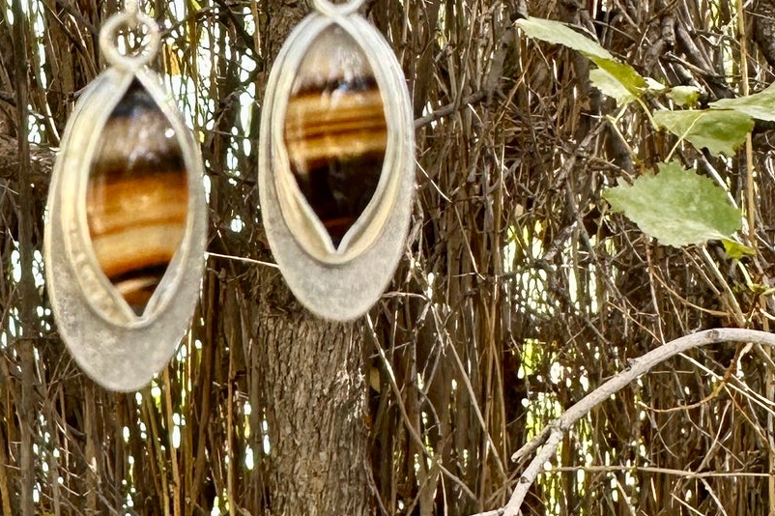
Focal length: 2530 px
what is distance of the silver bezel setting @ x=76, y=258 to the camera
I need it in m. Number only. 0.17
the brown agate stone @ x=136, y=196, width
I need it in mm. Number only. 6
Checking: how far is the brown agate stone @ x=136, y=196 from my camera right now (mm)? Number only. 164
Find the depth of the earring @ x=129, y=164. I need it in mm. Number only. 165
